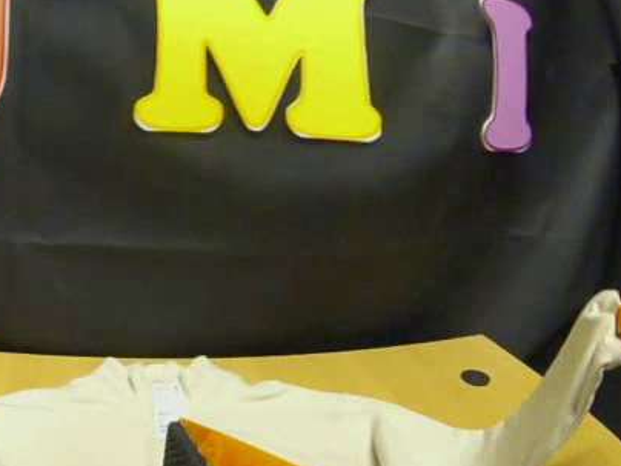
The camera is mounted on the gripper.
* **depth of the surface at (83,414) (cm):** 44.6
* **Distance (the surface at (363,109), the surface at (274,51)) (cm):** 15.4
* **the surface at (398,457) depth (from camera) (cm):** 48.0
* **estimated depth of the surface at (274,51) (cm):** 61.3
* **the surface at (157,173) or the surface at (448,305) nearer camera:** surface at (157,173)
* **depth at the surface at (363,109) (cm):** 68.4
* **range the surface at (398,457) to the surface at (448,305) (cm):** 41.5
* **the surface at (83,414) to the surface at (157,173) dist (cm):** 34.0
